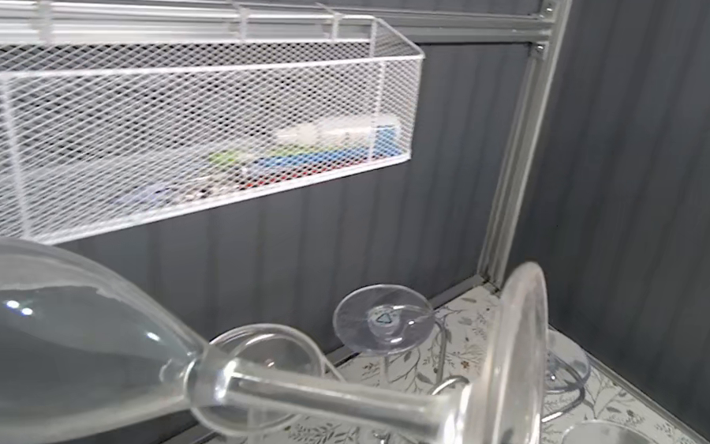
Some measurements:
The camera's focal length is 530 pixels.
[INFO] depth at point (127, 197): 41.0 centimeters
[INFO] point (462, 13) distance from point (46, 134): 49.8 centimeters
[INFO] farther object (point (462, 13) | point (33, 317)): point (462, 13)
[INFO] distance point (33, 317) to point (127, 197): 25.2 centimeters
